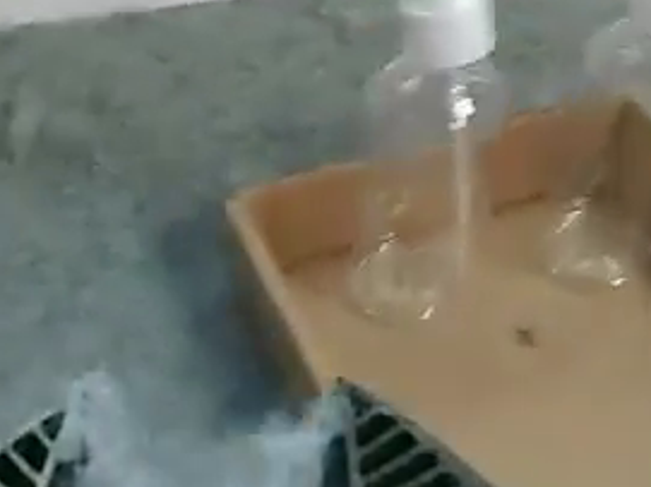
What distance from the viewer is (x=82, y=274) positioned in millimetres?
378

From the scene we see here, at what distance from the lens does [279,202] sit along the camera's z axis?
36.1 cm

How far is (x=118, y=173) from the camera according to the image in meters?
0.414

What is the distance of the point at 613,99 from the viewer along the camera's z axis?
382 millimetres

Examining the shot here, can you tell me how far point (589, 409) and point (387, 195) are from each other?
0.301 feet

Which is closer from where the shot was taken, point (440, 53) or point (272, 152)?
point (440, 53)

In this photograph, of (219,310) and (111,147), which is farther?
(111,147)

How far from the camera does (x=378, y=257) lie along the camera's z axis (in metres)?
0.382

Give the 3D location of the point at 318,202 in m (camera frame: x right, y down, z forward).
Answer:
(-0.002, -0.014, 0.367)

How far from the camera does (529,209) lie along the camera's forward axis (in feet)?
1.327

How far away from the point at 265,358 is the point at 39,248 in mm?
96

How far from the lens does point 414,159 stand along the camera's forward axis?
13.62 inches

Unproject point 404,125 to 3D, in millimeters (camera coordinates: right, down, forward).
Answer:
(23, -34, 325)

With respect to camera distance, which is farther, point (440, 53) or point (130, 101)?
point (130, 101)

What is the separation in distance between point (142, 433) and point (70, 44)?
0.205 meters

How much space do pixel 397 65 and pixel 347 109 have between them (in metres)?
0.133

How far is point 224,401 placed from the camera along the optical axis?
0.345 metres
